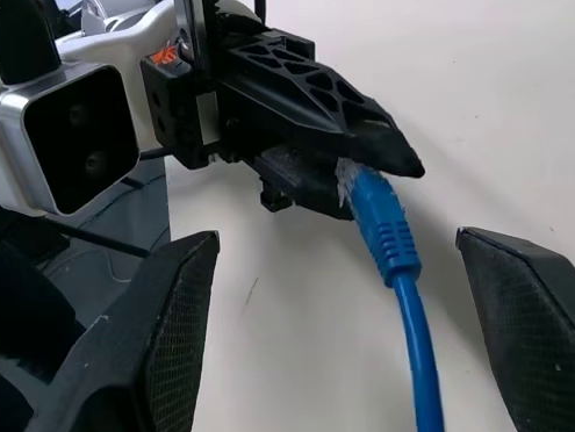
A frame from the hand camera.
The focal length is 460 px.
Query: closer one? point (x=135, y=110) / point (x=224, y=49)
Result: Point (x=224, y=49) is nearer.
Query: closer one? point (x=380, y=244) / point (x=313, y=346)
Result: Point (x=380, y=244) is nearer.
Query: closer one? point (x=516, y=378) / point (x=324, y=259)
Result: Point (x=516, y=378) is nearer.
Query: Straight-line distance, point (x=135, y=110) to point (x=313, y=346)? [inches] Roughly is fine.
Result: 5 inches or so.
Query: I'd like the distance from the camera to point (x=210, y=274). [inches] Roughly is fine.
Result: Somewhere near 4 inches.
Query: How long would a straight line from point (x=516, y=378) to point (x=224, y=49) be? [inches] Roughly is fine.
Result: Around 5 inches.
